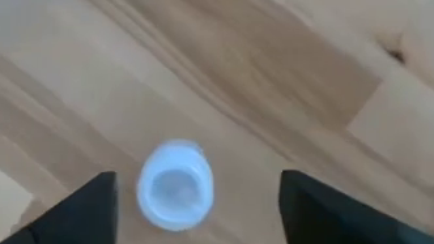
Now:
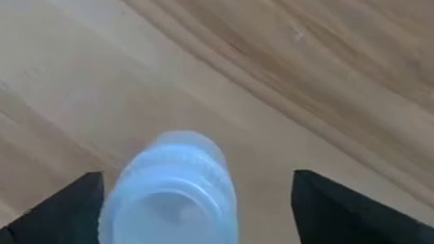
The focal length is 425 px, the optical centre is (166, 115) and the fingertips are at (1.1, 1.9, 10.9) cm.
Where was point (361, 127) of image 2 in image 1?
[300, 145]
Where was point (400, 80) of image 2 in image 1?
[326, 117]
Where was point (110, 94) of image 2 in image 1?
[137, 113]
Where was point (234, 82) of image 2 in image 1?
[220, 111]
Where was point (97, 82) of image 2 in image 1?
[129, 105]
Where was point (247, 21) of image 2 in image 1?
[232, 73]
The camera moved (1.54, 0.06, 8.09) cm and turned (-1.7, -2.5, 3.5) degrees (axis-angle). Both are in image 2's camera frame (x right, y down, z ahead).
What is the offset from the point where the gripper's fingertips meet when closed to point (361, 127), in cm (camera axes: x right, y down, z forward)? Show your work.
In image 1: (300, 145)
Lens distortion: small
With the camera's turn undone = (300, 145) rotated by (1.7, 2.5, -3.5) degrees = (322, 124)
Disparity in x = 322 - 361 = -39 px
Pixels from centre = 322 - 166 = 156 px
Depth = (focal length * move right - pixels from centre * move ahead) / disparity = (425 * 1.54 - 156 * 8.09) / (-39) = (654.5 - 1262.04) / (-39) = -607.54 / (-39) = 15.6 cm
Right of the camera = (x - centre x) * depth / focal length = (361 - 166) * 15.6 / 425 = 7.2 cm
Down from the camera = (y - centre y) * depth / focal length = (127 - 115) * 15.6 / 425 = 0.4 cm
From the fingertips = (right, down, depth) - fingertips = (7.2, 0.4, 15.6) - (1.1, 1.9, 10.9) = (6.1, -1.5, 4.7) cm
Between the fingers? no
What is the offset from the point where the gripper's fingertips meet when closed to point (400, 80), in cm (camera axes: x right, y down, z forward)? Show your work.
In image 1: (326, 117)
Lens distortion: small
With the camera's turn undone = (326, 117) rotated by (1.7, 2.5, -3.5) degrees = (347, 94)
Disparity in x = 347 - 400 = -53 px
Pixels from centre = 347 - 166 = 181 px
Depth = (focal length * move right - pixels from centre * move ahead) / disparity = (425 * 1.54 - 181 * 8.09) / (-53) = (654.5 - 1464.29) / (-53) = -809.79 / (-53) = 15.3 cm
Right of the camera = (x - centre x) * depth / focal length = (400 - 166) * 15.3 / 425 = 8.4 cm
Down from the camera = (y - centre y) * depth / focal length = (80 - 115) * 15.3 / 425 = -1.3 cm
From the fingertips = (right, down, depth) - fingertips = (8.4, -1.3, 15.3) - (1.1, 1.9, 10.9) = (7.3, -3.2, 4.4) cm
Between the fingers? no
